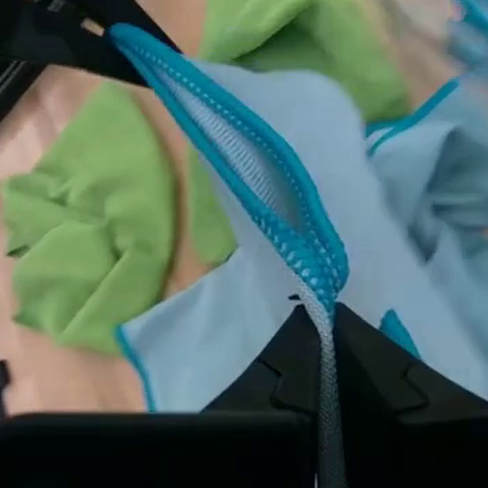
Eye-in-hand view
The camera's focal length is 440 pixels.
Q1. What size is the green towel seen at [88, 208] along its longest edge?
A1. 20.0 cm

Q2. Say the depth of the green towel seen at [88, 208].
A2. 34.4 cm

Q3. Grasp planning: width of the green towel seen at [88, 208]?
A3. 13.6 cm

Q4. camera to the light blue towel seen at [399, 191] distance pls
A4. 25.5 cm

